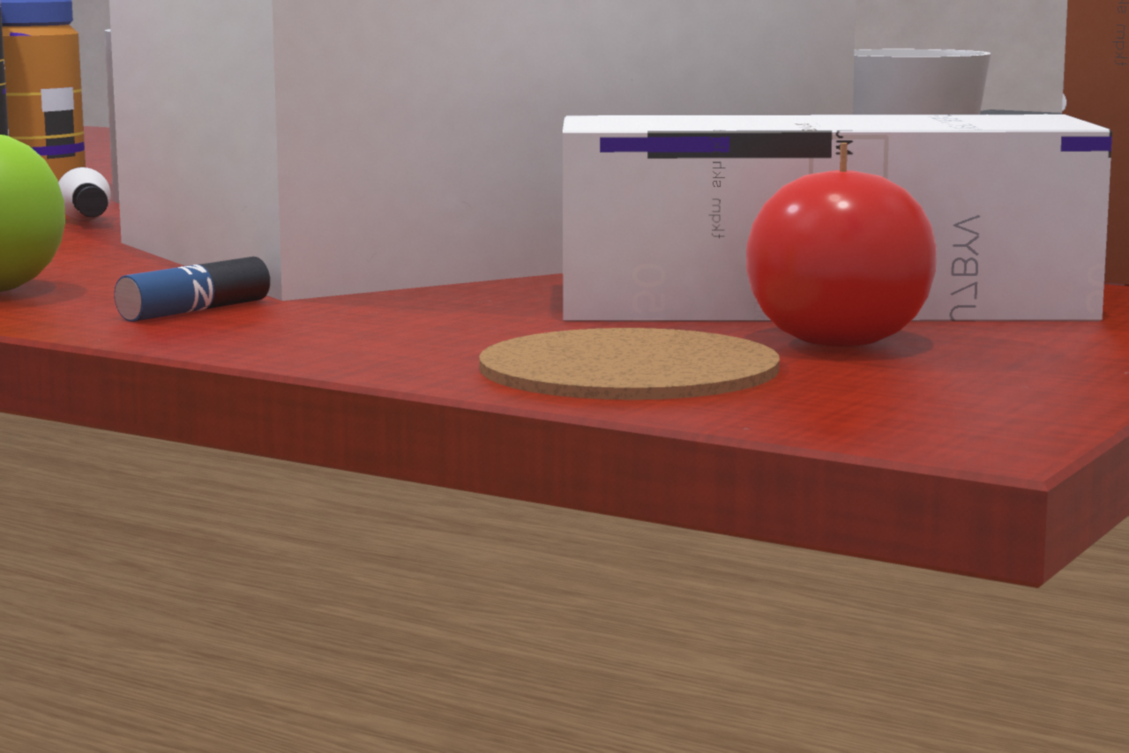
Looking at this photo, what's the depth of the box at x=716, y=174? Tell me briefly. Answer: The camera is 74.9 cm from the box at x=716, y=174.
How far away does the battery at x=191, y=288 sit from the point where this was shot? Tell me briefly. Answer: Looks like 77.5 cm.
Is distance camera to the coaster at x=629, y=363 smaller than 40 cm? Return a boolean. Answer: false
Using depth, how far is the battery at x=191, y=288 from point x=953, y=595? Tell me briefly. Answer: roughly 260.6 cm
